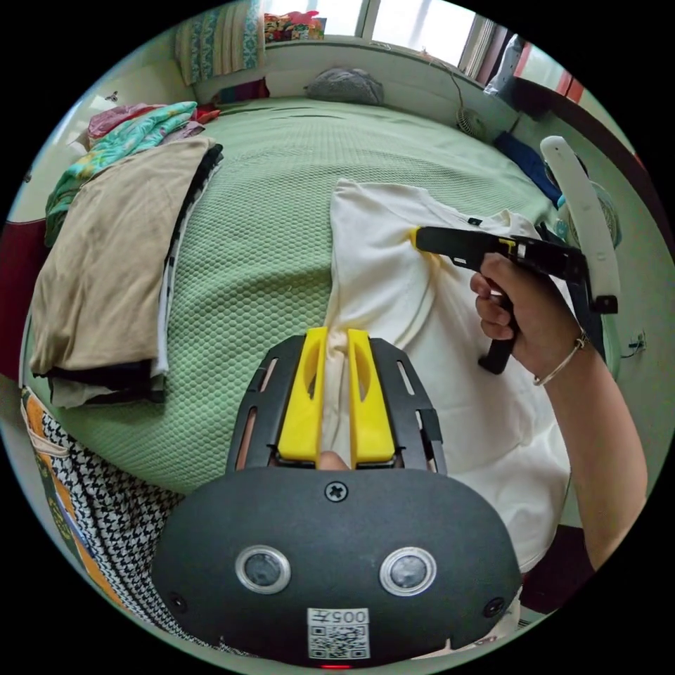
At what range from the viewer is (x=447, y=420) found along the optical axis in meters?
0.17

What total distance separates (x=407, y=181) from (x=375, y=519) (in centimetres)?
39.2

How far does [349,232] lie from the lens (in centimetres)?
19.4

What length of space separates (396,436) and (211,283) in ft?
0.65

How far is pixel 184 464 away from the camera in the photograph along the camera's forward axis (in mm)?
131

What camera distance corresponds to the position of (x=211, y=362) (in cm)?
15.3

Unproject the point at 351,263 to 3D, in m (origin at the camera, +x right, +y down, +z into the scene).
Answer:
(0.010, -0.078, 0.184)

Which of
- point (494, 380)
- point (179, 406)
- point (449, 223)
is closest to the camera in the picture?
point (179, 406)

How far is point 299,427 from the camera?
0.230 ft

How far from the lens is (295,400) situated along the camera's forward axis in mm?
80

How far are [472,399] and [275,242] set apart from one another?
0.26m

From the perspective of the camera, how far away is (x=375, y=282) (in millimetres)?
193

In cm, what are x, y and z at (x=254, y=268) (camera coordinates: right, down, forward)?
(-8.3, -7.1, 17.0)

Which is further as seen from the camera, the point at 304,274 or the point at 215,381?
the point at 304,274

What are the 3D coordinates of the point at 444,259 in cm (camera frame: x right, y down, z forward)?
(12.6, -10.1, 20.8)

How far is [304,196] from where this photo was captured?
0.20 m

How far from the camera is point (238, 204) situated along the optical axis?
0.620ft

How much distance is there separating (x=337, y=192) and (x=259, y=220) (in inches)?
4.23

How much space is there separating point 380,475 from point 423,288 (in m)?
0.20

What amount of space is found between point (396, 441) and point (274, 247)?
0.641 feet

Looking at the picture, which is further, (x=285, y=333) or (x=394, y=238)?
(x=394, y=238)

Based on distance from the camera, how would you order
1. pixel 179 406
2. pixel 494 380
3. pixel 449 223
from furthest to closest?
1. pixel 449 223
2. pixel 494 380
3. pixel 179 406
